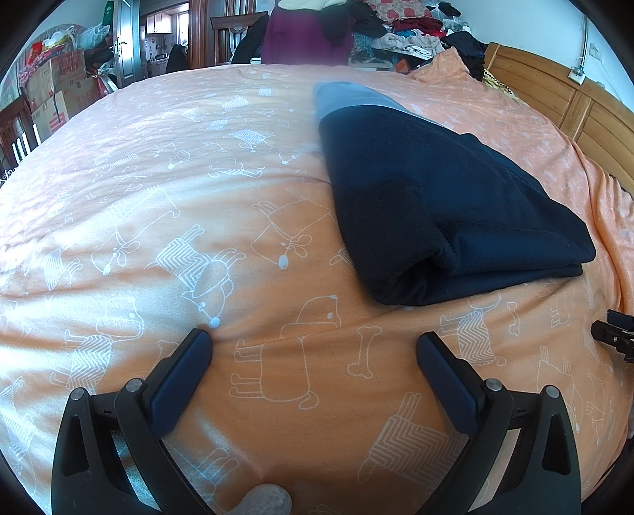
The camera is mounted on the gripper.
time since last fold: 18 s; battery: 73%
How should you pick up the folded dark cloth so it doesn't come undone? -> Grip all the folded layers together and lift slowly.
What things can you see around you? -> Folded navy cloth, orange patterned bedspread, wooden headboard, pile of clothes, cardboard boxes, chairs, gripper fingers.
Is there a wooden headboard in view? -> Yes, at the right.
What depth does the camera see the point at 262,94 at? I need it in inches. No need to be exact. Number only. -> 13
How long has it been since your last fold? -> It has been 18 seconds since my last fold.
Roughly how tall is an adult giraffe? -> An adult giraffe is usually about 4.5 to 5.5 metres tall.
